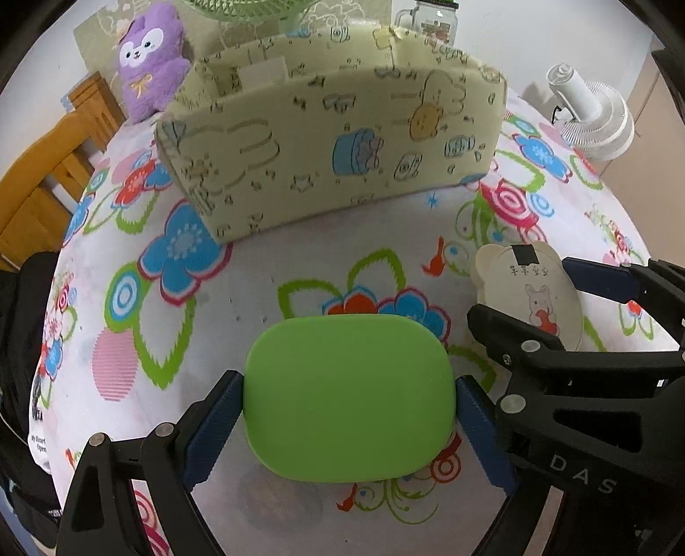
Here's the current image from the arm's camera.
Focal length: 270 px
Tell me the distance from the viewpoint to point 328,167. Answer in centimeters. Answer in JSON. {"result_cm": 14.0}
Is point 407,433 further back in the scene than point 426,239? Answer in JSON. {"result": false}
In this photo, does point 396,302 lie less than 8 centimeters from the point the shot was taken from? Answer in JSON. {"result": false}
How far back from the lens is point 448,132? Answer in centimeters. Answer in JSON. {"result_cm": 13.6}
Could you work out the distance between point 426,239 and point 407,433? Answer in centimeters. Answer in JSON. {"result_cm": 12.0}
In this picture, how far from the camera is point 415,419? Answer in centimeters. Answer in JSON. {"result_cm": 9.4}
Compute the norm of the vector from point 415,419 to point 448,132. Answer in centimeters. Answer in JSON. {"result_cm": 15.4}
